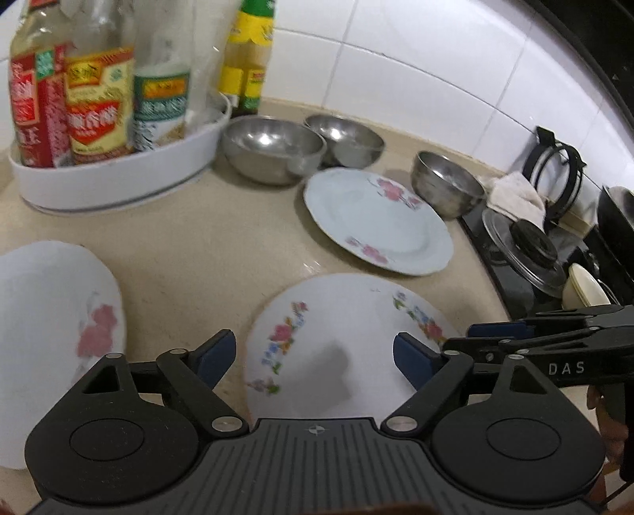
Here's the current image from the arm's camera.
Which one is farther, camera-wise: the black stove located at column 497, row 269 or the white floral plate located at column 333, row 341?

The black stove.

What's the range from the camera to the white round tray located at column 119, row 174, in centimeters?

20.1 cm.

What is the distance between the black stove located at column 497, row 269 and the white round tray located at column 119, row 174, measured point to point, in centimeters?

41.8 cm.

